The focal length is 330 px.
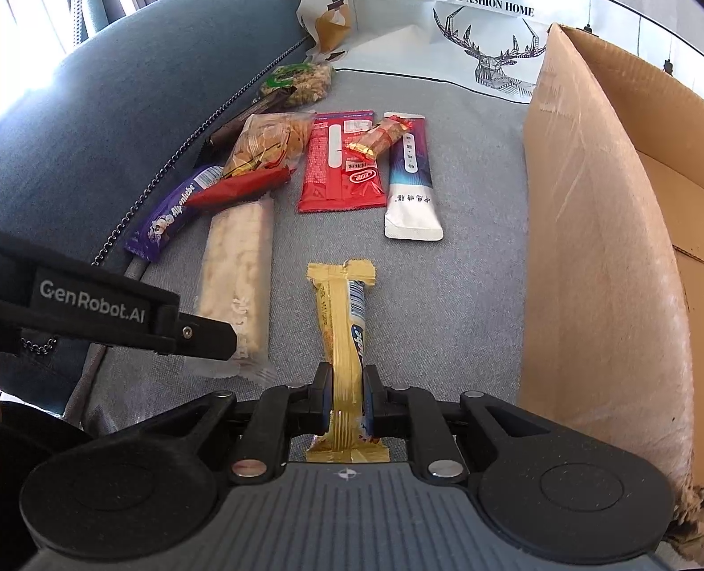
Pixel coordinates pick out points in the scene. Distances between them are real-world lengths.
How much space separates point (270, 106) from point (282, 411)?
29.6 cm

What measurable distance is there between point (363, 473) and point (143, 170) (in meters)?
0.270

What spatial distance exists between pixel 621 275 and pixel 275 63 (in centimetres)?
43.3

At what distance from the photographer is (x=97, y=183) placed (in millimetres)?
178

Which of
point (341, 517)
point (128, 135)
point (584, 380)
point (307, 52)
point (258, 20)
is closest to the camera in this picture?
point (341, 517)

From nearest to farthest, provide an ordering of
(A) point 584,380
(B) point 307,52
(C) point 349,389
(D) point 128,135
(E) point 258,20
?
1. (A) point 584,380
2. (C) point 349,389
3. (D) point 128,135
4. (E) point 258,20
5. (B) point 307,52

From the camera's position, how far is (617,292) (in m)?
0.087

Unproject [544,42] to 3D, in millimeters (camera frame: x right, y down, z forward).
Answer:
(301, -383, 348)

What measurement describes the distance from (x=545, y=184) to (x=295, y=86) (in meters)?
0.255

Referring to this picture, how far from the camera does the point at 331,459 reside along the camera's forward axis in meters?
0.117

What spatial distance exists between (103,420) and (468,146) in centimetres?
37.8

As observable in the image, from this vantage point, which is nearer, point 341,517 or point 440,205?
point 341,517

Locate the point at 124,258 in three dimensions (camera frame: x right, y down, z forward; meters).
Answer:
(-0.182, -0.023, 0.221)

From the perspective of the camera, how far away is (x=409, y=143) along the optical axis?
0.266 metres

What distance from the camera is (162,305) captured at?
0.082 m

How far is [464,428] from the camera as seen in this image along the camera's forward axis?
80mm

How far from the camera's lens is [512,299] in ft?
0.658

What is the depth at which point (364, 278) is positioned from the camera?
18.4 cm

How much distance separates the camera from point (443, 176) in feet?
0.849

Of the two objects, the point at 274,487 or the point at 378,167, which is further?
the point at 378,167

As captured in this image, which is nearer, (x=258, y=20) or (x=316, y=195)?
(x=316, y=195)

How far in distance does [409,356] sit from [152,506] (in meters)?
0.163

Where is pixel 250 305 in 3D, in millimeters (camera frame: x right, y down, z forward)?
(-57, 11, 181)
